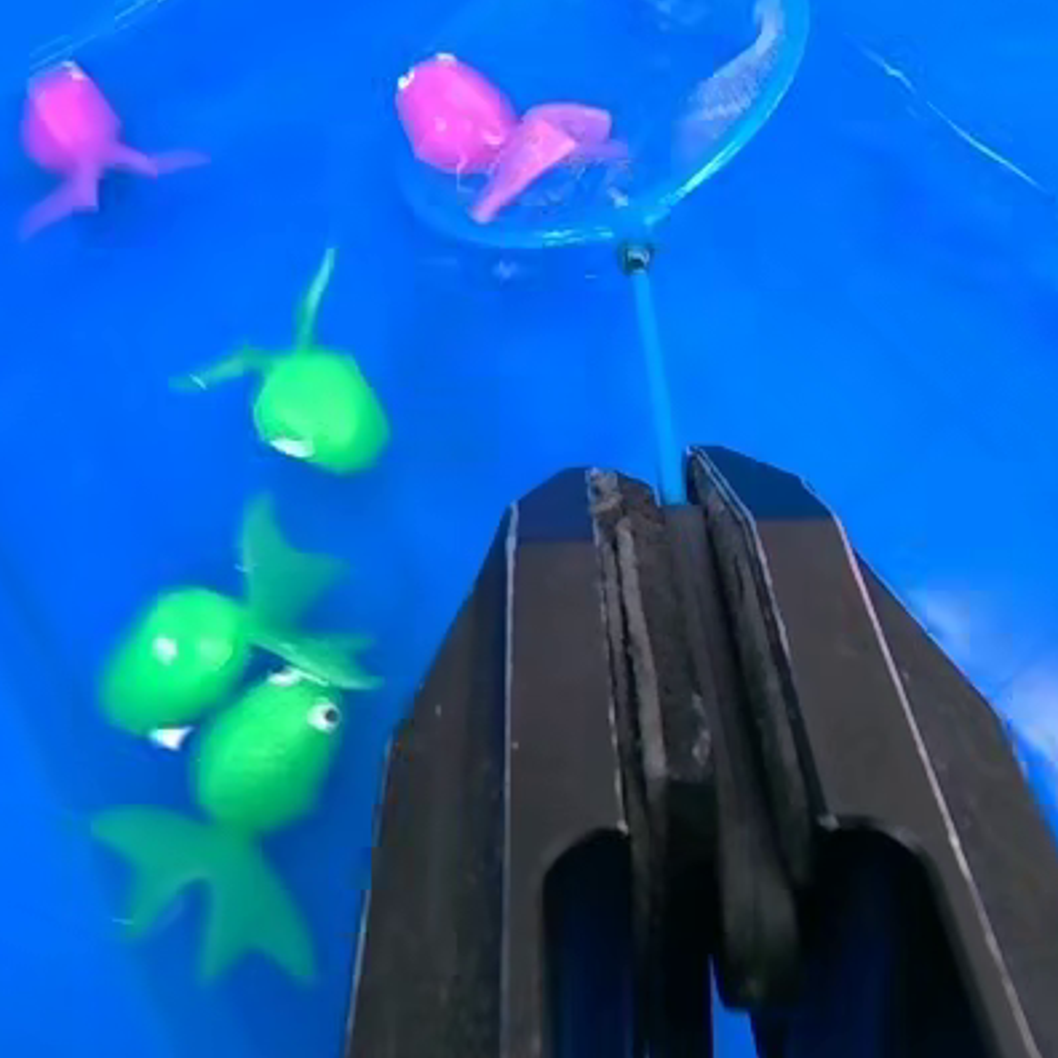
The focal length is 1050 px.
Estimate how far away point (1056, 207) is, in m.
0.160
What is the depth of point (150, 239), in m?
0.203
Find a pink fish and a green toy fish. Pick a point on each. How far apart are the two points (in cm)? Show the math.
Pink fish: at (70, 126), depth ≈ 20.1 cm
Green toy fish: at (268, 746), depth ≈ 13.8 cm
Offset in the image plane ≈ 11.5 cm
Depth offset = 20.1 − 13.8 = 6.3 cm
Straight-line distance = √(offset in the image plane² + depth offset²) = √(11.5² + 6.3²) = 13.1 cm
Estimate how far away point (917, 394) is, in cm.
15.7
